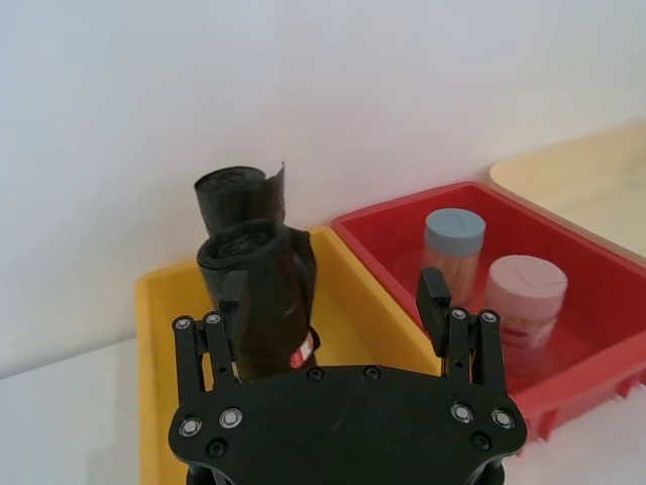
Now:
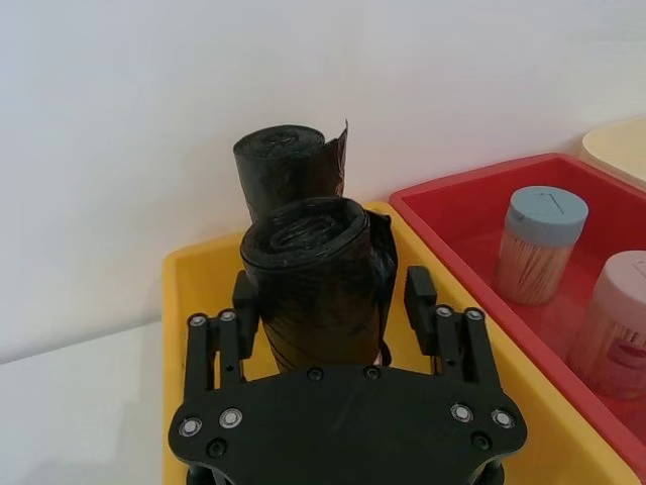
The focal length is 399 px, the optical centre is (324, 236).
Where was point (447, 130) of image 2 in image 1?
[377, 165]
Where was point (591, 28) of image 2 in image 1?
[486, 83]
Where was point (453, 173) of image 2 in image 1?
[386, 200]
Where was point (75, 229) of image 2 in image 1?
[51, 259]
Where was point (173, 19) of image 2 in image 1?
[142, 81]
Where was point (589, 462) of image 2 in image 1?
hidden
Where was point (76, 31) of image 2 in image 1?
[59, 92]
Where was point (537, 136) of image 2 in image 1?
[454, 168]
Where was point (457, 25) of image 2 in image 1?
[378, 82]
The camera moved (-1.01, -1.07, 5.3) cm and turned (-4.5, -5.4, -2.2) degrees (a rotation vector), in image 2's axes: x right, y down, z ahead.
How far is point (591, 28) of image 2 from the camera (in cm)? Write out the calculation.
Match in image 1: (486, 83)
Lens distortion: small
Without the rotation = (486, 83) rotated by (4.5, 5.4, 2.2) degrees = (545, 45)
Shift in x = 545 - 591 = -46 px
Pixels from centre = 545 - 324 = 221 px
Depth = (focal length · move right - pixels from centre · move ahead) / shift = (399 · (-1.01) - 221 · 5.3) / (-46) = (-402.99 - 1171.3) / (-46) = -1574.29 / (-46) = 34.2 cm
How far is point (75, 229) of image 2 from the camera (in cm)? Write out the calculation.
Match in image 1: (51, 259)
Lens distortion: small
Without the rotation = (51, 259) rotated by (4.5, 5.4, 2.2) degrees = (103, 218)
Shift in x = 103 - 75 = 28 px
Pixels from centre = 103 - 324 = -221 px
Depth = (focal length · move right - pixels from centre · move ahead) / shift = (399 · (-1.01) - (-221) · 5.3) / 28 = (-402.99 - (-1171.3)) / 28 = 768.31 / 28 = 27.4 cm
